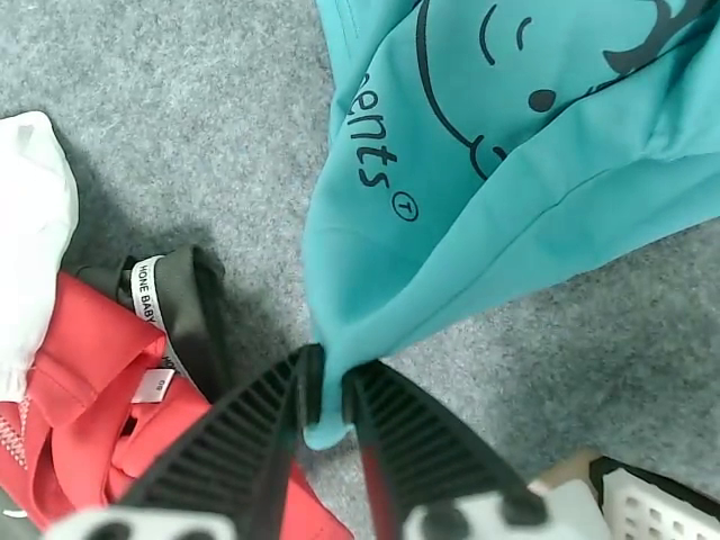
**If I drew a straight line from the label seen at [153, 386] to the white shirt seen at [28, 225], how long would it be? Measure in centimetres.**
Measured point to point, the label seen at [153, 386] and the white shirt seen at [28, 225] are 8 centimeters apart.

**At what distance from the camera does the label seen at [153, 386] appear? Measure in centimetres.**
In camera coordinates, the label seen at [153, 386] has a depth of 18 centimeters.

**Say which is more distant from the camera: the spot at pixel [569, 440] or the red shirt seen at [91, 451].**
Of the two, the spot at pixel [569, 440] and the red shirt seen at [91, 451], the farther is the spot at pixel [569, 440].

